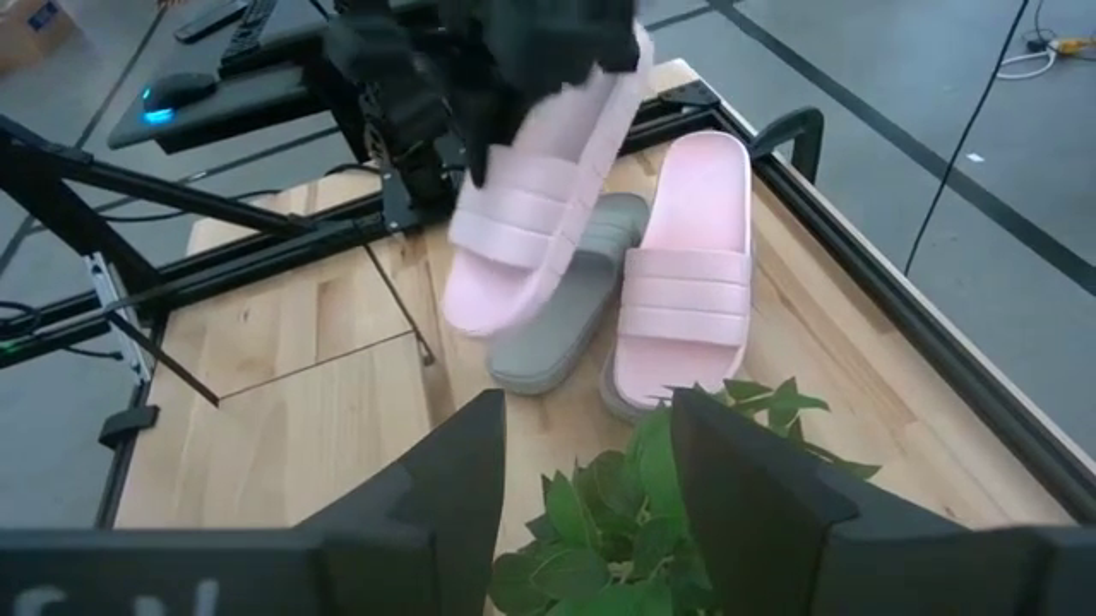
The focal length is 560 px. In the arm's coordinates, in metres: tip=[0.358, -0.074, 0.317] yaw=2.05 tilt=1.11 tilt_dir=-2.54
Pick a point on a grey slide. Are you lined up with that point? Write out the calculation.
Grey slide: at (565, 317)
Where the gripper would land if lowered vertically: below the image
Offset right in the image ≈ -0.060 m
Offset up in the image ≈ 0.286 m
Image right, in the arm's axes = (cos(yaw), sin(yaw)) = (cos(2.05), sin(2.05)) = (-0.461, 0.887)
Image up, in the arm's axes = (-sin(yaw), cos(yaw)) = (-0.887, -0.461)
Move = offset right * image right + offset up * image up = -0.060 * (-0.461, 0.887) + 0.286 * (-0.887, -0.461) = (-0.226, -0.185) m
Target = tip + move = (0.358, -0.074) + (-0.226, -0.185) = (0.132, -0.259) m
Length of the move = sqrt((-0.226)^2 + (-0.185)^2) = 0.292 m
Lined up (within 0.02 m)? 0.292 >= 0.02, so no
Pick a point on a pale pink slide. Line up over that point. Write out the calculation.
Pale pink slide: at (526, 202)
Where the gripper would land if lowered vertically: below the image
Offset right in the image ≈ -0.050 m
Offset up in the image ≈ 0.228 m
Image right, in the arm's axes = (cos(yaw), sin(yaw)) = (cos(2.05), sin(2.05)) = (-0.461, 0.887)
Image up, in the arm's axes = (-sin(yaw), cos(yaw)) = (-0.887, -0.461)
Move = offset right * image right + offset up * image up = -0.050 * (-0.461, 0.887) + 0.228 * (-0.887, -0.461) = (-0.179, -0.149) m
Target = tip + move = (0.358, -0.074) + (-0.179, -0.149) = (0.179, -0.223) m
Length of the move = sqrt((-0.179)^2 + (-0.149)^2) = 0.233 m
Already lined up (within 0.02 m)? 0.233 >= 0.02, so no
